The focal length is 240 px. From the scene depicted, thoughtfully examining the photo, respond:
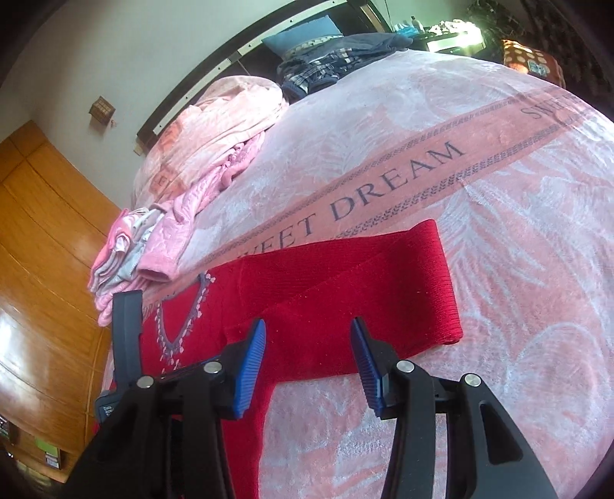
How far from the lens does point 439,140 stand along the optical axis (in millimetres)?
272

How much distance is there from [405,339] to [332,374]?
0.07m

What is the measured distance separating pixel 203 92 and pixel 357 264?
170.0 centimetres

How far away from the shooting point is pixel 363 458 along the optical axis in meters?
0.13

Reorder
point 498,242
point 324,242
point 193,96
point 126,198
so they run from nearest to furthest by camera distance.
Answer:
point 498,242 < point 324,242 < point 193,96 < point 126,198

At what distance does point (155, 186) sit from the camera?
743mm

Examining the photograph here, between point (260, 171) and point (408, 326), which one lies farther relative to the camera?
point (260, 171)

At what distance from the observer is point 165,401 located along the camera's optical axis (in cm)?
6.1

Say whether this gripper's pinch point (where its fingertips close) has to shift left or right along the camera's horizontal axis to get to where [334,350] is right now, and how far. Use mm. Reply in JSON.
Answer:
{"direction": "right", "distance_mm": 23}

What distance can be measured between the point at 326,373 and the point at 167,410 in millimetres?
155

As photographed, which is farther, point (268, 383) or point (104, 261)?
point (104, 261)

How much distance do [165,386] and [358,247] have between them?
0.22m

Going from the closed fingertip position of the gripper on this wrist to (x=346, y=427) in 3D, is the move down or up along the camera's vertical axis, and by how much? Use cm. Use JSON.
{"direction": "down", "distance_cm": 9.9}

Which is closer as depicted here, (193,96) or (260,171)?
(260,171)

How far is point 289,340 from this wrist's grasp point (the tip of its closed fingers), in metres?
0.11

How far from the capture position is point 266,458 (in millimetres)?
169

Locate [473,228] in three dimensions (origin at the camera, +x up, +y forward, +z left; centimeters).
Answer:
(3.3, 18.5, -16.0)

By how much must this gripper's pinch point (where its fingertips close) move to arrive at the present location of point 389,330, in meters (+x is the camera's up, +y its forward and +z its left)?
(-0.019, 0.048, -0.066)

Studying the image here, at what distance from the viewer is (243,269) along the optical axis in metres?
0.35

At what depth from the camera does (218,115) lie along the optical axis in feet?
2.28

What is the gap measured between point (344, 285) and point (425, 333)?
0.311ft

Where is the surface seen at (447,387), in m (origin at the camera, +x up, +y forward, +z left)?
(-0.047, 0.068, -0.052)

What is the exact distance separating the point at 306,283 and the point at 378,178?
175 millimetres

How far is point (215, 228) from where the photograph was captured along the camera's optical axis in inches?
20.45

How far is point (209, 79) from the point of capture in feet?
3.74

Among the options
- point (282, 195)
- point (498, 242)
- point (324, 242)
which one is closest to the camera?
point (498, 242)

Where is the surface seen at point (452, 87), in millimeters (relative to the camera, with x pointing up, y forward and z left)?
(381, 333, -316)
